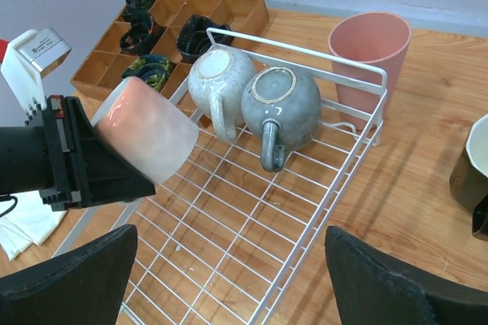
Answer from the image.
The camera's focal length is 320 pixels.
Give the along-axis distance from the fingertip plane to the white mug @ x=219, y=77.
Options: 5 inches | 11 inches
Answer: 11 inches
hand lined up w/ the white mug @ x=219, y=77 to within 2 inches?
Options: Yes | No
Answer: No
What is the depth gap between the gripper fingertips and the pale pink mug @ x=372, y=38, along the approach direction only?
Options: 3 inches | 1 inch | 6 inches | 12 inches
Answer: 12 inches
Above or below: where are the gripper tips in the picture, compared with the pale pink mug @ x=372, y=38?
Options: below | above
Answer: below
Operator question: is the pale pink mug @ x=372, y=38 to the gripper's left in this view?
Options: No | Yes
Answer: No
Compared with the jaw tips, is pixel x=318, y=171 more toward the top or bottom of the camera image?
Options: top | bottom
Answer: top
